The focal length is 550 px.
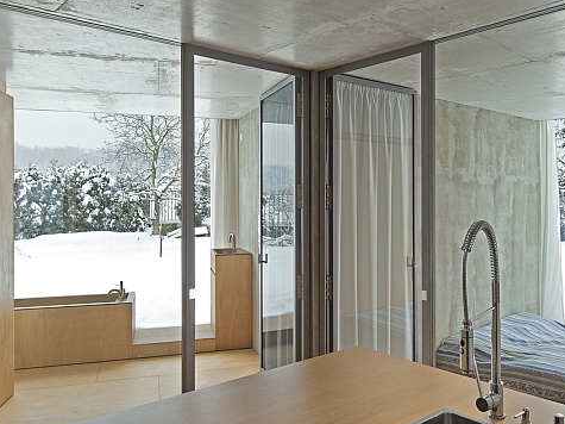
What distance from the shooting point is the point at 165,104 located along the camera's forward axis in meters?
5.23

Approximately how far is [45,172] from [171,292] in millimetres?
1597

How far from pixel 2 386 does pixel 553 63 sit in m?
4.56

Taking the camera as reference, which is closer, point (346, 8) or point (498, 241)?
point (346, 8)

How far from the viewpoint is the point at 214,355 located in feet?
16.5

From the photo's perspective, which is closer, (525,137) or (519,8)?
(519,8)

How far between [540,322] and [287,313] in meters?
2.64

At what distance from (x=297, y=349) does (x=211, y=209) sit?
1.43 metres

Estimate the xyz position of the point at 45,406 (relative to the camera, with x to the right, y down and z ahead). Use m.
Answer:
(-1.70, 1.41, 4.09)

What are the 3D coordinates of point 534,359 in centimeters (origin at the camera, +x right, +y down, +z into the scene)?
(201, 117, 416)

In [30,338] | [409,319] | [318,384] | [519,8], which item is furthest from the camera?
[30,338]

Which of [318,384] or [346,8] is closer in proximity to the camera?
[318,384]

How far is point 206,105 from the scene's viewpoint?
415 cm

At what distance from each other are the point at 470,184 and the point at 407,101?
1304 mm

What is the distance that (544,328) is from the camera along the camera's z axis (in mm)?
4965

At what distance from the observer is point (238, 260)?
5095 mm

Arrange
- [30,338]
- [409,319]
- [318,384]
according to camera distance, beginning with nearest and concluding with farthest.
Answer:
1. [318,384]
2. [409,319]
3. [30,338]

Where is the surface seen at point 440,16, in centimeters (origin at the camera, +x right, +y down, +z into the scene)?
(84, -103, 295)

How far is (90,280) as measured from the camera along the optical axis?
5529 mm

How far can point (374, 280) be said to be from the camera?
387cm

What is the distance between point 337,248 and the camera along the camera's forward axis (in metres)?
4.13

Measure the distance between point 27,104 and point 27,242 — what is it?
123 centimetres

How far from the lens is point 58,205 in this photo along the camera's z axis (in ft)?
17.8
